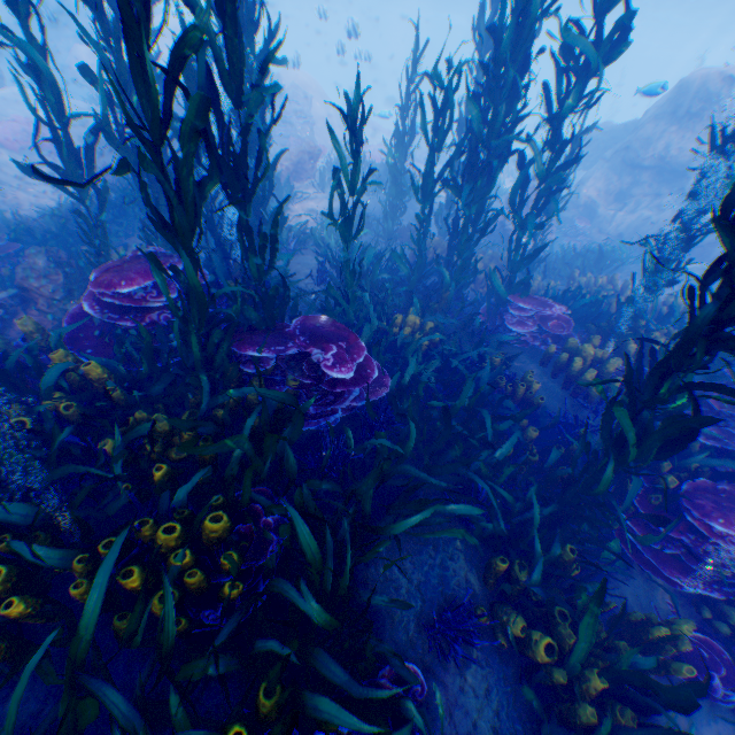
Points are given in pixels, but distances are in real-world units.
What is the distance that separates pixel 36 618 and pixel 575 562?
4.67 m

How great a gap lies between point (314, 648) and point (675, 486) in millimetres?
4575

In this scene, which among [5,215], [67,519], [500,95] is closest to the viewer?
[67,519]

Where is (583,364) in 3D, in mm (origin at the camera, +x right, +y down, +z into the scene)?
(3516, -47, 5969)

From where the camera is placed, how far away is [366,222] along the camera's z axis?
11562 mm

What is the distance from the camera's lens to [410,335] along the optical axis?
5.95 meters

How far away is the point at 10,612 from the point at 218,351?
228cm

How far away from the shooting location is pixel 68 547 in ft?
9.71

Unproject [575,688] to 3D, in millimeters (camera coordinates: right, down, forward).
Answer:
(1649, 2540, 2908)

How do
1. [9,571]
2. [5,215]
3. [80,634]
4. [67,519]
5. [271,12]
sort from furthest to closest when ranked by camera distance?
[271,12] > [5,215] > [67,519] > [9,571] > [80,634]

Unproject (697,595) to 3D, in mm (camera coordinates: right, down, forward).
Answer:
(3811, 2631, 4242)

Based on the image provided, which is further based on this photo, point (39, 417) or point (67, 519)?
point (39, 417)

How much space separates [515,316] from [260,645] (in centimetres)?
637

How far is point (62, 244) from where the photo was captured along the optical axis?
335 inches

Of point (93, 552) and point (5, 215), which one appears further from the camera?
point (5, 215)

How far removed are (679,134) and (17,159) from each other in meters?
22.7

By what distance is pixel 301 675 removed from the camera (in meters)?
2.69

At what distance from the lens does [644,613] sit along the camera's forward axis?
3828 millimetres

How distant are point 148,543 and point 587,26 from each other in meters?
75.2

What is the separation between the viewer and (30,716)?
2.31 meters

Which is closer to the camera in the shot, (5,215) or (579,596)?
(579,596)

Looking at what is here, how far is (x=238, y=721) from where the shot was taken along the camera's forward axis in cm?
216

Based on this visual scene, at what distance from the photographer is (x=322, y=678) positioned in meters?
2.66
